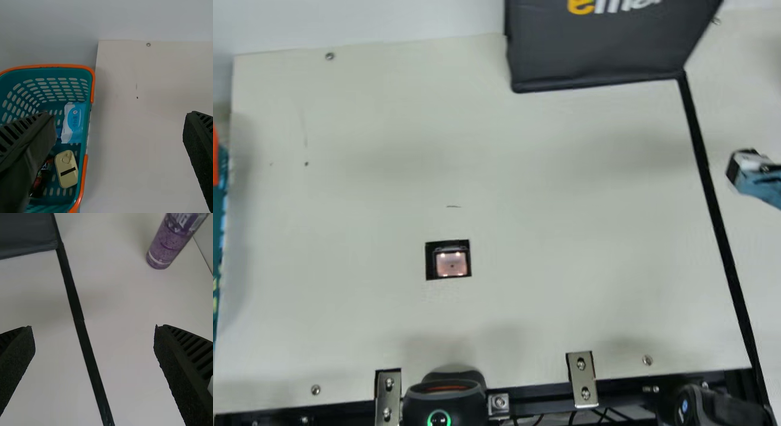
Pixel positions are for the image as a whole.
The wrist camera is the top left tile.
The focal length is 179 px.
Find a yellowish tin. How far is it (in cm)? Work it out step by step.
Position in the image: (66, 169)
Endpoints: (62, 152), (70, 186)
Span in pixels = √((70 - 62)² + (186 - 152)²) = 35 px
Real span ≈ 9.9 cm
Depth = focal length · real span / span in pixels = 179 · 9.9 / 35 = 50.6 cm
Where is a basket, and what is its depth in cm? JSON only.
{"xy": [85, 126], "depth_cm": 40.7}
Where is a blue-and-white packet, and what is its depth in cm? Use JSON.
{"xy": [74, 121], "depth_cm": 56.4}
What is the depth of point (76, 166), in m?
0.50
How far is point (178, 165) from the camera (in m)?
0.42
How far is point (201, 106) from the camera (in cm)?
49.6
